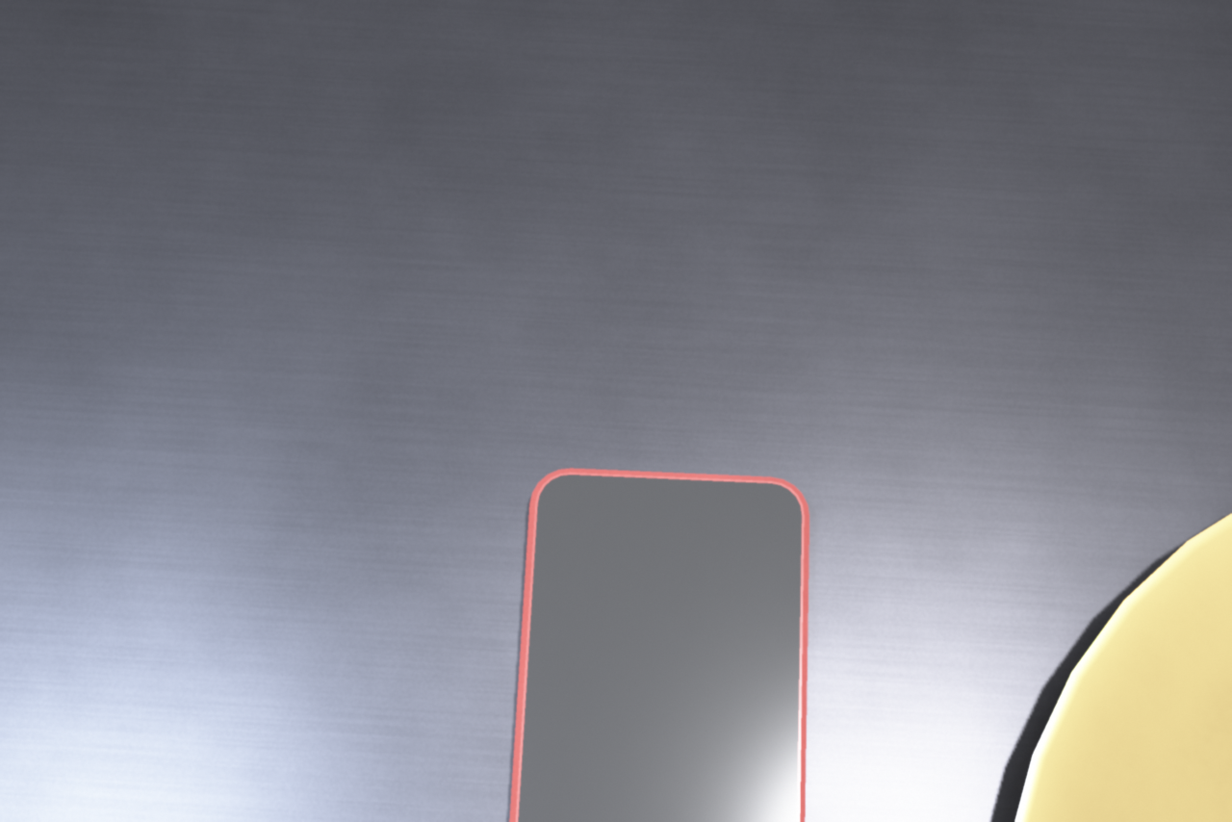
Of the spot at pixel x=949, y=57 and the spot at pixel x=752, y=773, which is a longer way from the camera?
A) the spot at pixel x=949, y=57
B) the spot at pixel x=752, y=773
A
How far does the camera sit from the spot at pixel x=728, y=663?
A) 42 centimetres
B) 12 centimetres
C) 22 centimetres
A
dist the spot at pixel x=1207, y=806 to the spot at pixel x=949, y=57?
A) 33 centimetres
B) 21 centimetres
B
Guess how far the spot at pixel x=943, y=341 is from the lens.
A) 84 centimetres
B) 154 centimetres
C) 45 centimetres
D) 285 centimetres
C
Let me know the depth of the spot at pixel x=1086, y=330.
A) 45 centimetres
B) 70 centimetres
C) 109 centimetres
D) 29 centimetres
A
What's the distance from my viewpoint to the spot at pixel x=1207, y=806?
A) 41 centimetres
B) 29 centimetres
A
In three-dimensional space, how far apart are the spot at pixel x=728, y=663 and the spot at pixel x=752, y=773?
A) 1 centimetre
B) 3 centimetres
B
